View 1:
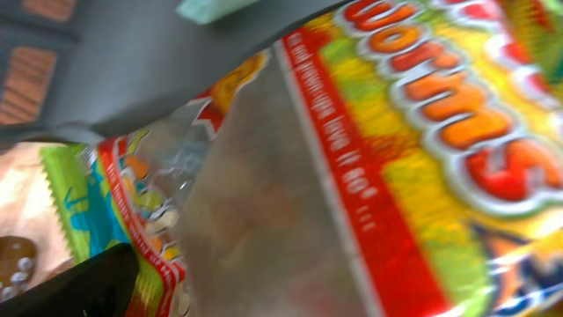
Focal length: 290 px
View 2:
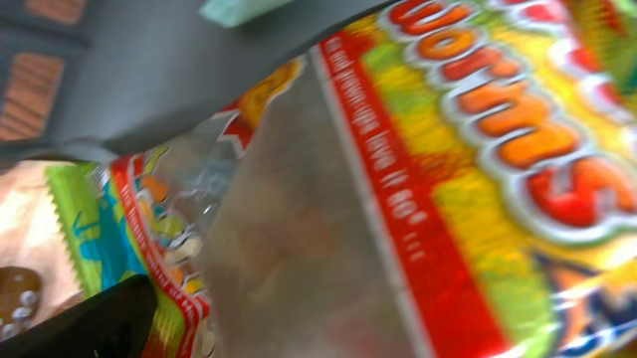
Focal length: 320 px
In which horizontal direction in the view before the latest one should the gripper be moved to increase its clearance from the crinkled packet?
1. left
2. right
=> 2
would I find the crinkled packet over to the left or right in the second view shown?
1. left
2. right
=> 1
